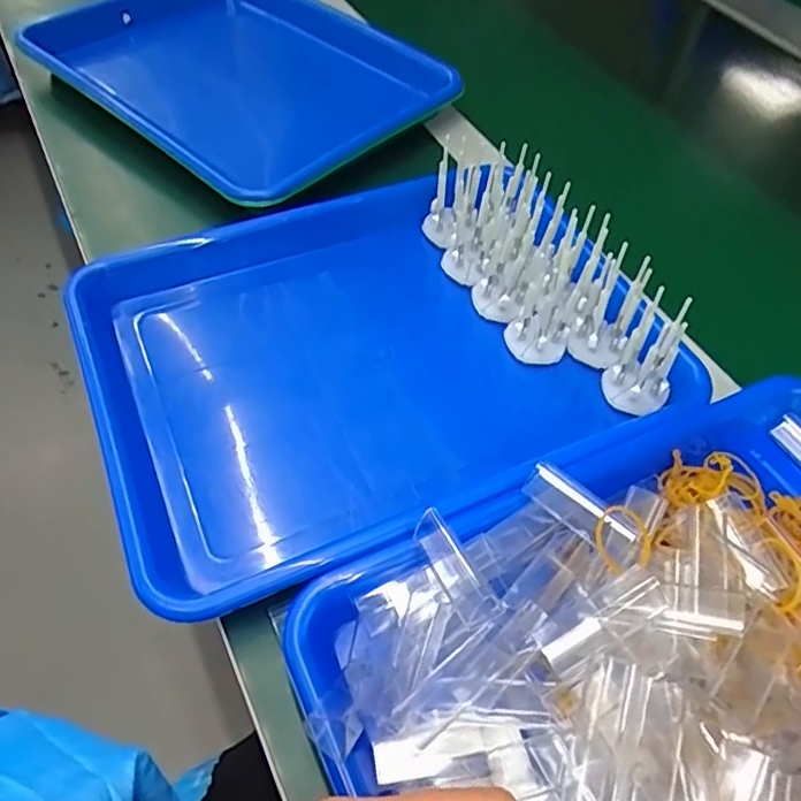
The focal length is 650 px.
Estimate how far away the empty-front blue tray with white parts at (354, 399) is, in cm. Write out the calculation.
Opposite edges: (129, 578), (603, 374)
Actual size ≈ 32.0 cm
Apparent size = sqrt((603 - 129)^2 + (578 - 374)^2) = 516 px
Distance from the camera = focal length * actual size / apparent size = 650 * 32.0 / 516 = 40.3 cm
